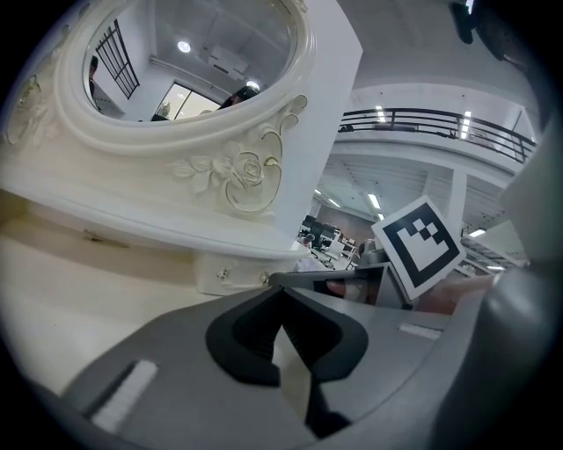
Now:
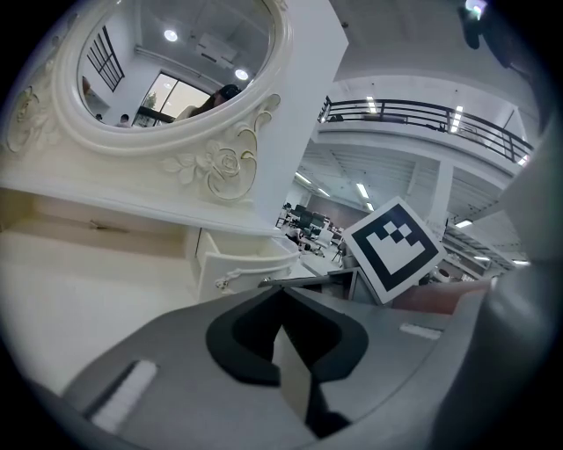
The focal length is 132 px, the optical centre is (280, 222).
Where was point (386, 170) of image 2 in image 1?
[398, 180]
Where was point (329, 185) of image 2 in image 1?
[340, 195]
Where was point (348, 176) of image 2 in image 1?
[360, 186]
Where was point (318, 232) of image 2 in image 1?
[328, 243]
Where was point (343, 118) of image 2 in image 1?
[354, 128]
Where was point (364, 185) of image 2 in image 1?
[376, 196]
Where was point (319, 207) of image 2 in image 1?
[329, 218]
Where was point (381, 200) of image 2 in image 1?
[392, 211]
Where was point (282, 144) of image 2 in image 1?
[306, 152]
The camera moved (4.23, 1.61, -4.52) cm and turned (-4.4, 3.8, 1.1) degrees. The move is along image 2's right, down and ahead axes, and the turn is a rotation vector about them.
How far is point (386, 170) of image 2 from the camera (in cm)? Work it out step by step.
Match in image 1: (398, 180)
Lens distortion: too large to triangulate
Depth by eye ~ 260.7 cm
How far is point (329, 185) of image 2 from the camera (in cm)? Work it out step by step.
Match in image 1: (340, 195)
Lens distortion: small
Without the rotation = (340, 195) rotated by (4.4, -3.8, -1.1) degrees = (330, 184)
Shift in x = 330 - 329 = 1 px, too small to triangulate
Depth by eye ~ 485.1 cm
